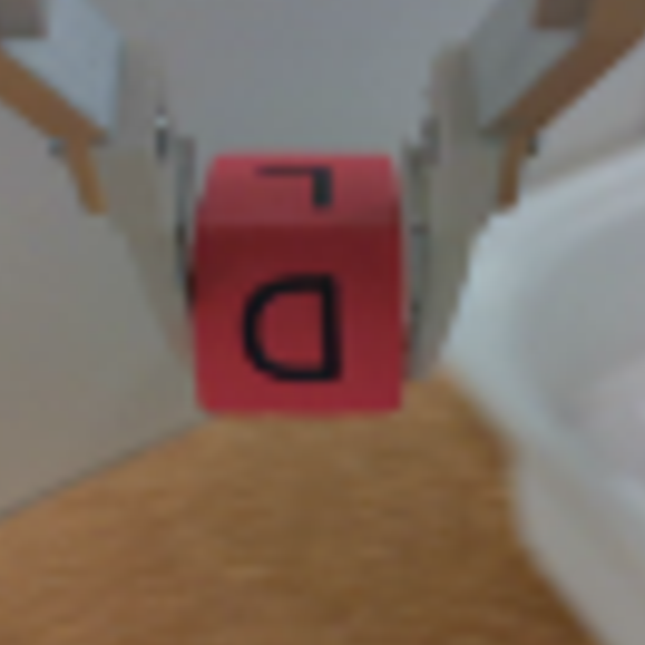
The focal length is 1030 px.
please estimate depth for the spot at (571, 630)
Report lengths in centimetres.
35.5
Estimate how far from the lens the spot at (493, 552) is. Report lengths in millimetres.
381
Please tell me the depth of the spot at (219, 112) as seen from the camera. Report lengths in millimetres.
369
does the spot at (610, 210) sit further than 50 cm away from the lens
no
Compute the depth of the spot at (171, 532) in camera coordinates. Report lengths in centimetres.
40.0
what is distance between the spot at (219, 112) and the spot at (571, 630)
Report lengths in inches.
8.6
